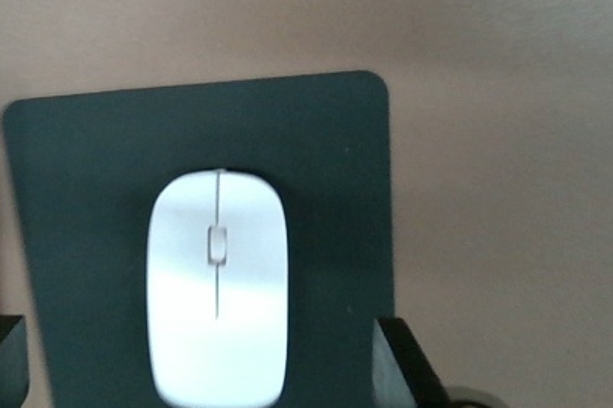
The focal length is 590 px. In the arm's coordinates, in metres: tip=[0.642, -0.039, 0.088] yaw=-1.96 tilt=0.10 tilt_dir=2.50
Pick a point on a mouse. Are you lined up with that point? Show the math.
Mouse: at (217, 290)
Where the gripper would land: (216, 245)
Gap right in the picture: about 0.000 m
Gap up in the picture: about -0.021 m
Picture right, in the arm's axes = (cos(yaw), sin(yaw)) = (cos(-1.96), sin(-1.96)) = (-0.379, -0.925)
Picture up, in the arm's axes = (-sin(yaw), cos(yaw)) = (0.925, -0.379)
Move = gap right * picture right + gap up * picture up = 0.000 * (-0.379, -0.925) + (-0.021) * (0.925, -0.379) = (-0.019, 0.008) m
Goal = tip + move = (0.642, -0.039) + (-0.019, 0.008) = (0.623, -0.031) m
Length of the move = sqrt((-0.019)^2 + 0.008^2) = 0.021 m
Lined up (within 0.02 m)? 0.021 >= 0.02, so no
